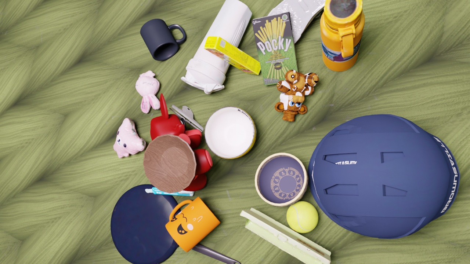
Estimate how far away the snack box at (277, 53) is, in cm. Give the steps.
Opposite edges: (270, 15), (282, 80)
Real size ~ 14.6 cm
Apparent size = sqrt((282 - 270)**2 + (80 - 15)**2) = 66 px
Focal length ~ 340 px
Distance = focal length * real size / apparent size = 340 * 14.6 / 66 = 75.2 cm
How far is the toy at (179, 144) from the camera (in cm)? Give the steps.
Opposite edges: (162, 94), (162, 191)
Real size ~ 22.0 cm
Apparent size = 191 - 94 = 97 px
Distance = focal length * real size / apparent size = 340 * 22.0 / 97 = 77.1 cm
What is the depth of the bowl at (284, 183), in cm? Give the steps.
Opposite edges: (281, 152), (281, 206)
Real size ~ 11.6 cm
Apparent size = 206 - 152 = 54 px
Distance = focal length * real size / apparent size = 340 * 11.6 / 54 = 73.0 cm
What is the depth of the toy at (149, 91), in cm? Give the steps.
Opposite edges: (146, 71), (156, 109)
Real size ~ 10.2 cm
Apparent size = sqrt((156 - 146)**2 + (109 - 71)**2) = 39 px
Distance = focal length * real size / apparent size = 340 * 10.2 / 39 = 88.9 cm
